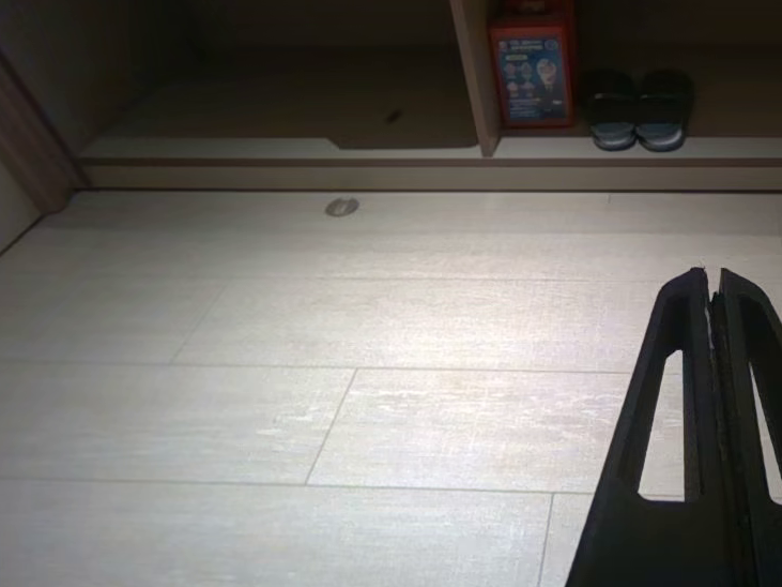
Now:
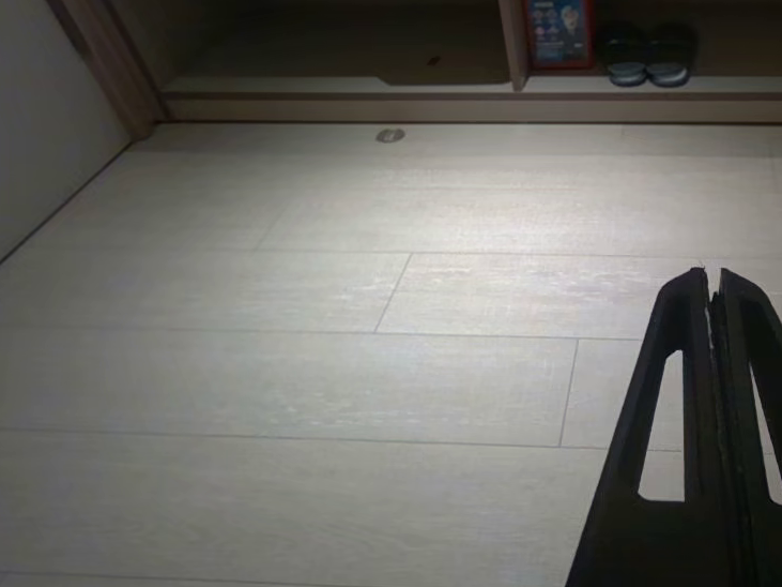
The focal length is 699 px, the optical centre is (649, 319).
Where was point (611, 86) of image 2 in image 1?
[595, 150]
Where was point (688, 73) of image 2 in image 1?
[683, 134]
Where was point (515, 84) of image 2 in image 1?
[484, 148]
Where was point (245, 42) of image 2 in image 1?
[180, 93]
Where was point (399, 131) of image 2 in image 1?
[352, 201]
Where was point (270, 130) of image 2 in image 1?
[203, 200]
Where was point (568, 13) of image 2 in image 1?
[545, 67]
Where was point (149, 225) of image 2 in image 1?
[48, 328]
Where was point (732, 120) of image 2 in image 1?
[734, 188]
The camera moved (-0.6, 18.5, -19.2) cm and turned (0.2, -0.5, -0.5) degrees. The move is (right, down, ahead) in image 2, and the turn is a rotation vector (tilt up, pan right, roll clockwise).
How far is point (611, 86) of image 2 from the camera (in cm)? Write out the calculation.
Match in image 1: (595, 150)
Lens distortion: small
Without the rotation = (595, 150) rotated by (-0.2, 0.5, 0.5) degrees = (603, 152)
Parallax in y = 152 - 86 = 66 px
Pixels from centre = 152 - 319 = -167 px
Depth = (focal length · move down - pixels from centre · move ahead) / parallax = (699 · 18.5 - (-167) · (-19.2)) / 66 = (12931.5 - 3206.4) / 66 = 9725.1 / 66 = 147.3 cm
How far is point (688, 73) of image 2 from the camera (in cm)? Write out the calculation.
Match in image 1: (683, 134)
Lens distortion: small
Without the rotation = (683, 134) rotated by (-0.2, 0.5, 0.5) degrees = (691, 137)
Parallax in y = 137 - 73 = 64 px
Pixels from centre = 137 - 319 = -182 px
Depth = (focal length · move down - pixels from centre · move ahead) / parallax = (699 · 18.5 - (-182) · (-19.2)) / 64 = (12931.5 - 3494.4) / 64 = 9437.1 / 64 = 147.5 cm
